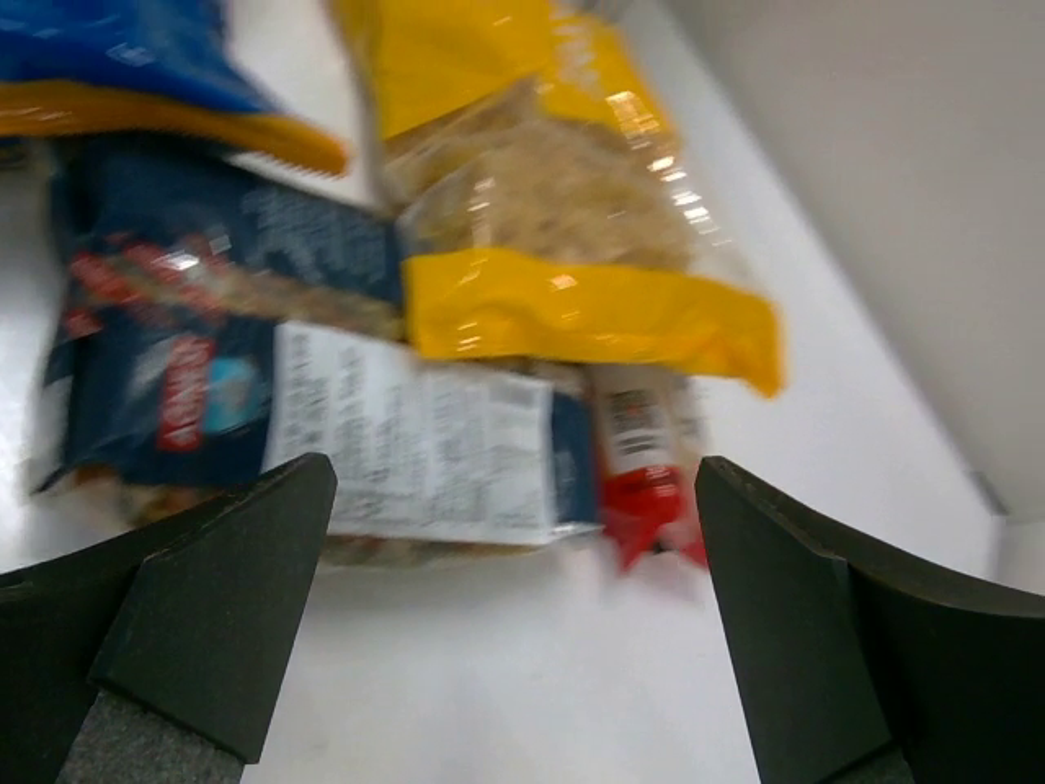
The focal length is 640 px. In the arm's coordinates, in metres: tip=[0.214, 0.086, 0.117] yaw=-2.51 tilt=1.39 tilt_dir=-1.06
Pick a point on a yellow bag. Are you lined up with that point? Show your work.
Yellow bag: at (555, 245)
Spot straight below the gripper: (412, 522)
Gap right in the picture ≈ 0.035 m
Gap up in the picture ≈ 0.104 m
Picture right, in the arm's axes = (cos(yaw), sin(yaw)) = (cos(-2.51), sin(-2.51)) = (-0.807, -0.590)
Picture up, in the arm's axes = (-sin(yaw), cos(yaw)) = (0.590, -0.807)
Move = gap right × picture right + gap up × picture up = 0.035 × (-0.807, -0.590) + 0.104 × (0.590, -0.807) = (0.033, -0.105) m
Goal = tip + move = (0.214, 0.086) + (0.033, -0.105) = (0.247, -0.019) m
Distance to move = √(0.033² + (-0.105)²) = 0.110 m
Lined up (within 0.02 m)? 0.110 ≥ 0.02, so no
